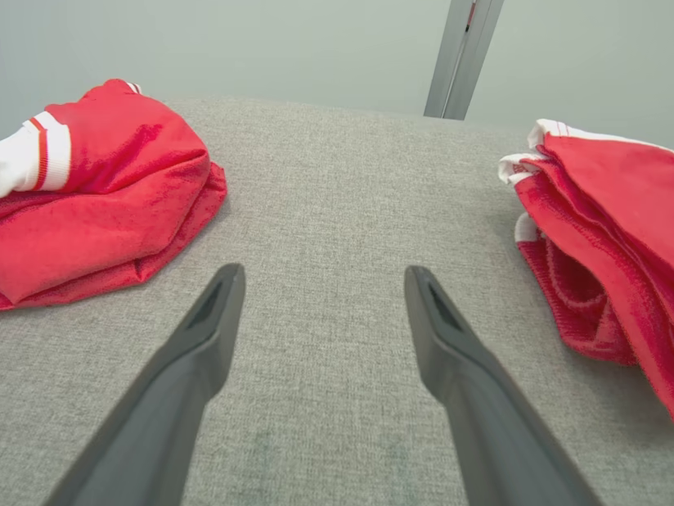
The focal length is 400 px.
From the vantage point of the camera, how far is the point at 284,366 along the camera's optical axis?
169 mm

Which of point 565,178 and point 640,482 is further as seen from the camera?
point 565,178

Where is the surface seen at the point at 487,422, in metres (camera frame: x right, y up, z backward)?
(0.025, -0.028, -0.066)

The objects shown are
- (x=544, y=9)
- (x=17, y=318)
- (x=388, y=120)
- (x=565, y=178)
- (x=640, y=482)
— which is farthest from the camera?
(x=544, y=9)

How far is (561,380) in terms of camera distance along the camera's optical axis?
0.178 m

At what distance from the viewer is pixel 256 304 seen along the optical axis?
191mm

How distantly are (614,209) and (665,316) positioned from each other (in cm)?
5.0

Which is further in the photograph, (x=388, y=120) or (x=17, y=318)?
(x=388, y=120)

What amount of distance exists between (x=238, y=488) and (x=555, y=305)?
166 millimetres

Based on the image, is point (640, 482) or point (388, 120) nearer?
point (640, 482)

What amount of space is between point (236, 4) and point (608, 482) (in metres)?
0.705

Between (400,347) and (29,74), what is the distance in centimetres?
86.4

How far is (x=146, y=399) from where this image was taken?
65mm

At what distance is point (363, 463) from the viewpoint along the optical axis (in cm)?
14.6

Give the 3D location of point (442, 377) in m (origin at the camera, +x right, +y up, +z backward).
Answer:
(0.021, -0.025, -0.082)

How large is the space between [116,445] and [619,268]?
183 millimetres

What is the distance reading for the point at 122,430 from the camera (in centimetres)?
6.0

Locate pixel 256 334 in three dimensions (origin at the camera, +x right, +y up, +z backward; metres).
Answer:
(-0.036, -0.037, -0.179)

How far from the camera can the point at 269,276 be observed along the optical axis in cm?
20.4

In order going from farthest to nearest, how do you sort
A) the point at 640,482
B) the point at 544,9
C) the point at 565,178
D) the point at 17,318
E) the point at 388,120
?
the point at 544,9 > the point at 388,120 > the point at 565,178 > the point at 17,318 > the point at 640,482

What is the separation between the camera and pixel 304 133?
0.331 meters

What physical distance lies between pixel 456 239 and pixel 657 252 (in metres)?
0.098

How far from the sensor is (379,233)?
23.6cm
